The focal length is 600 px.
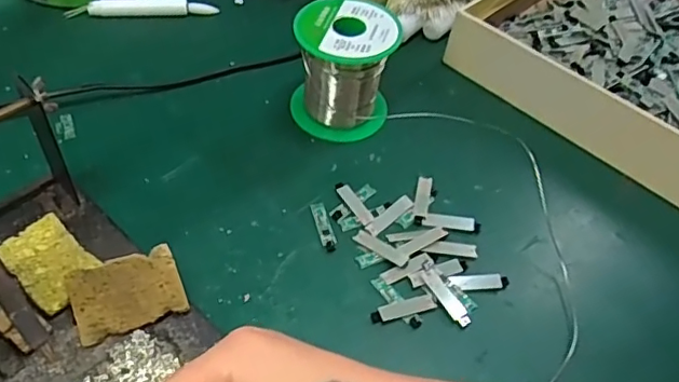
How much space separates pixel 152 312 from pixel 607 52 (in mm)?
354

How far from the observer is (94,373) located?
28.3cm

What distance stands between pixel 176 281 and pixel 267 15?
259mm

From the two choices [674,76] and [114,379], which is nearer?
[114,379]

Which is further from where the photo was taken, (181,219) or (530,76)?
(530,76)

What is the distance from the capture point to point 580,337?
1.096ft

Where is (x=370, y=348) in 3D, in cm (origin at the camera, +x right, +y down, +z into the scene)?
(1.6, 8.3, 32.2)

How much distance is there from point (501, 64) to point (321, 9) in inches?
5.50

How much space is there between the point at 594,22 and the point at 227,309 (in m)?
0.337

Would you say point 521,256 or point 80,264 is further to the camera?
point 521,256

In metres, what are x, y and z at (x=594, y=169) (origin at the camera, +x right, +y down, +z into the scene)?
(0.170, -0.014, 0.422)

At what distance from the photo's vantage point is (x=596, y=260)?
0.365m

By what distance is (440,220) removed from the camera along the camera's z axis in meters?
0.376

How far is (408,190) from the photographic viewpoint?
15.31 inches

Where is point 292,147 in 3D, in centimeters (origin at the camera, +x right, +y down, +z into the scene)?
(-3.2, -2.9, 40.7)

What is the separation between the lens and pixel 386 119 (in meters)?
0.430

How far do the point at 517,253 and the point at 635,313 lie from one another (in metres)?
0.068

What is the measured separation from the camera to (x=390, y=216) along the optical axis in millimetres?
376

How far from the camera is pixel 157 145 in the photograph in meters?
0.395

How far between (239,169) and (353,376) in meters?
0.207

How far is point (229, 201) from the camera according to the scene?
37.4cm

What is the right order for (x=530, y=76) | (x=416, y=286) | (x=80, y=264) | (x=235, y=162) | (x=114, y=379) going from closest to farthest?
(x=114, y=379) < (x=80, y=264) < (x=416, y=286) < (x=235, y=162) < (x=530, y=76)

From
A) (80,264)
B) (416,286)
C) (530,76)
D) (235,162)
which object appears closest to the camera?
(80,264)
